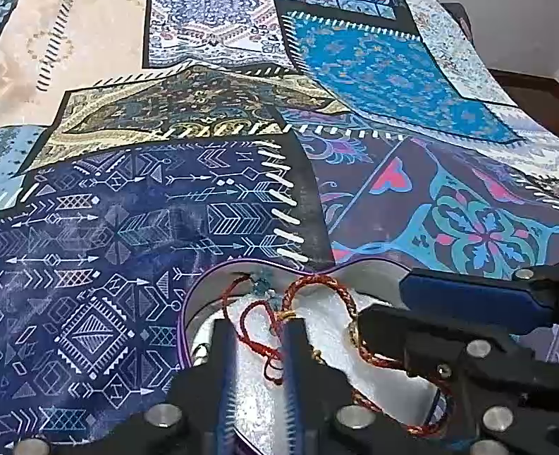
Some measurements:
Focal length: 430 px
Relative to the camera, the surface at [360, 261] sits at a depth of 6.7 inches.
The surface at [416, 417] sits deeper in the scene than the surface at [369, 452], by 2.5 inches.
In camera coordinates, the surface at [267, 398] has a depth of 5.4 inches.
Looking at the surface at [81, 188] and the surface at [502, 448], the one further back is the surface at [81, 188].
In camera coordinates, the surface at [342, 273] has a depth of 6.7 inches.
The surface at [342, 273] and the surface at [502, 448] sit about 4.3 inches from each other.
